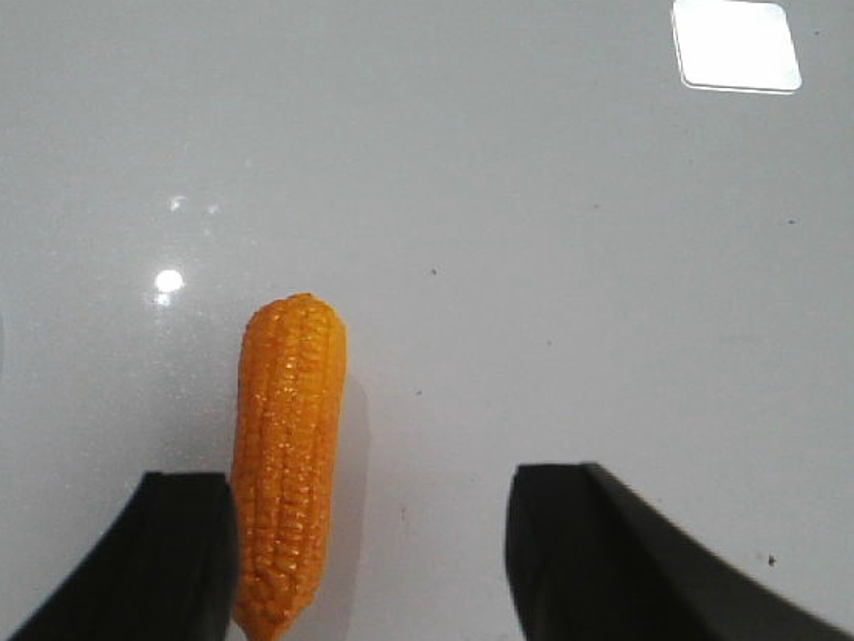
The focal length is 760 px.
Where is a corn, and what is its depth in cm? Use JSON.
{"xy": [292, 360], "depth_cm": 30.1}
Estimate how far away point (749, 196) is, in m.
0.398
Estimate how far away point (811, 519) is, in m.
0.321
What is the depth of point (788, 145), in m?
0.414
